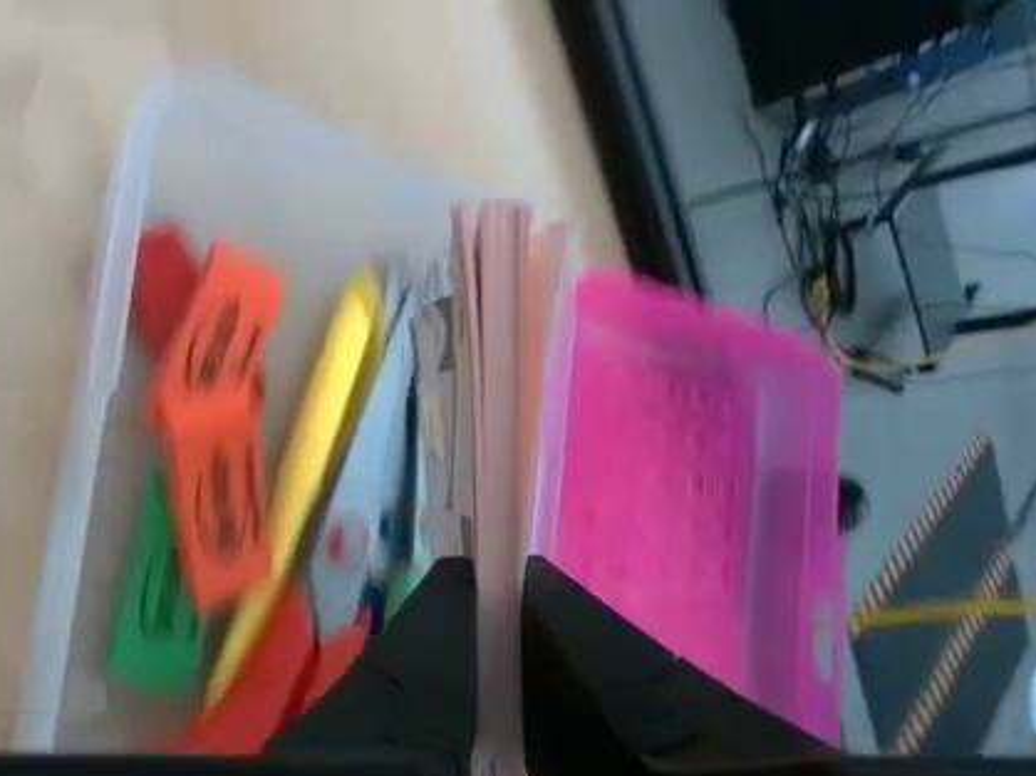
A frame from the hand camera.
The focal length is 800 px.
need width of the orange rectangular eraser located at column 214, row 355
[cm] about 1.9 cm
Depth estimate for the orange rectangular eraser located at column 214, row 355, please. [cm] about 18.0 cm
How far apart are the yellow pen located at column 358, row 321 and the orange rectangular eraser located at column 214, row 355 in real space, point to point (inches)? about 1.9 in
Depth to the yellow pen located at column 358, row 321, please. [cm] about 21.5 cm
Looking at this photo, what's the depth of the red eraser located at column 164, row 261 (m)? about 0.185 m
